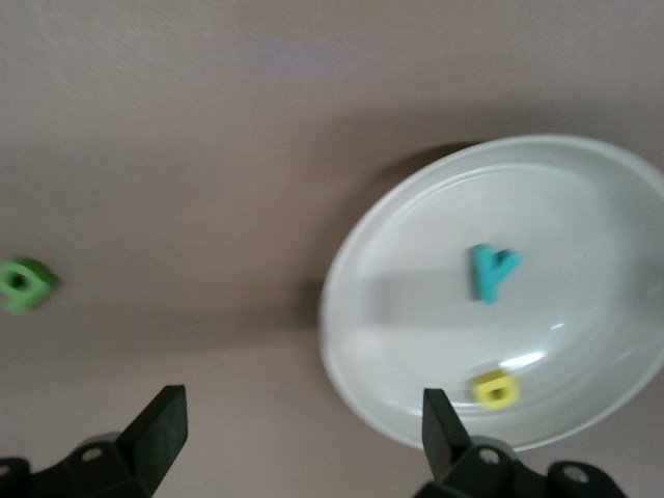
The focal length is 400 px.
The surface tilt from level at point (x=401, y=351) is 8 degrees.
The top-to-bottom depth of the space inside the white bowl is 2.0cm.
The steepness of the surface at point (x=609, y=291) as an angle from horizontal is 17 degrees.
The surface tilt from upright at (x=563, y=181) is 67 degrees.
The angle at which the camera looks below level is 68 degrees.
